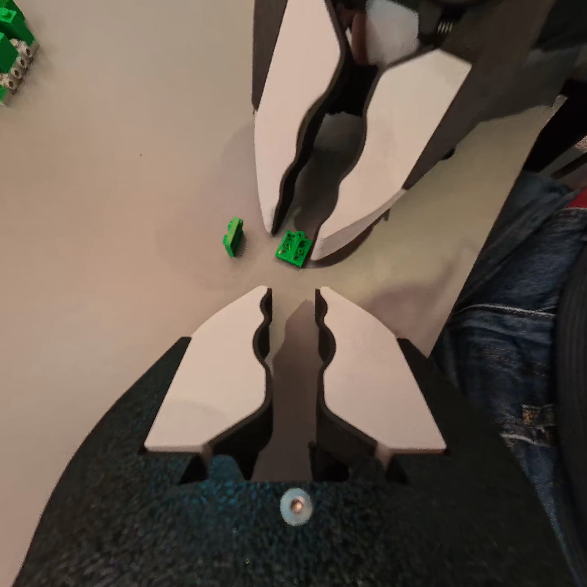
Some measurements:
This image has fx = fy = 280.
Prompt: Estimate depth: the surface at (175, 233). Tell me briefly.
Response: From the viewpoint of this photo, the surface at (175, 233) is 161 mm away.

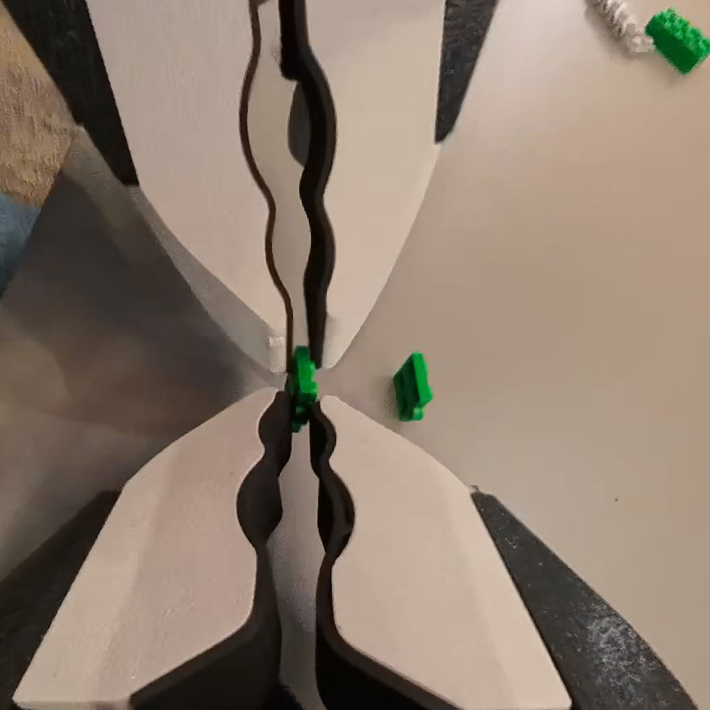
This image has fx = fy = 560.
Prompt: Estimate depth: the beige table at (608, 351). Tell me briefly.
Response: From the viewpoint of this photo, the beige table at (608, 351) is 220 mm away.

